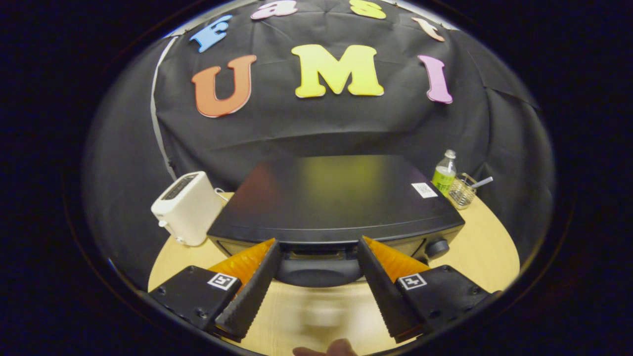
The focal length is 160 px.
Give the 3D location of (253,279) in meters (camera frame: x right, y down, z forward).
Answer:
(-0.042, 0.070, 0.073)

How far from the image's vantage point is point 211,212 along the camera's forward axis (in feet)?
1.283

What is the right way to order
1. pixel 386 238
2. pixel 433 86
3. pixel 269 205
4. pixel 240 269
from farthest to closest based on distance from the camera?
pixel 433 86
pixel 269 205
pixel 386 238
pixel 240 269

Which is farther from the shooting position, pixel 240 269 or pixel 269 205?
pixel 269 205

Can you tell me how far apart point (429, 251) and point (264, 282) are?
0.196 metres

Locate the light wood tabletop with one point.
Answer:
(475, 251)

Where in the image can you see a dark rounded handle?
[319,269]

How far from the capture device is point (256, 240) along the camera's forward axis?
147mm

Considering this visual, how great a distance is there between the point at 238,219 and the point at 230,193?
425 millimetres

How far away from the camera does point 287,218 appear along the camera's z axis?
0.176 meters

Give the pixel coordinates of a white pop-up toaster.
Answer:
[185, 207]

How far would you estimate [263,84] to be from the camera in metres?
0.436

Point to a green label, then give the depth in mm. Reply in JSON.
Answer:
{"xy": [444, 173], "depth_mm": 343}

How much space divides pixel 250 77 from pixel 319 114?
1.010 feet

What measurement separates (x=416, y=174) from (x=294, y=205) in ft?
0.692

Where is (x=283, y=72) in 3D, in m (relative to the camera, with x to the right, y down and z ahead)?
(-0.134, -0.442, 0.426)

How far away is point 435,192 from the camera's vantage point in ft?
0.637

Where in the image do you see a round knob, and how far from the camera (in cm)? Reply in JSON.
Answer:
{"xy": [437, 247], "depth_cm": 14.4}

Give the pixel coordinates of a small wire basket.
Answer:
(463, 192)

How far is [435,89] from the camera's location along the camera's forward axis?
40.9cm

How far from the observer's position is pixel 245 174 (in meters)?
0.593

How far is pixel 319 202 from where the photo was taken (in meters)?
0.200

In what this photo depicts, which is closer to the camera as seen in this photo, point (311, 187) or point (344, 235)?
point (344, 235)
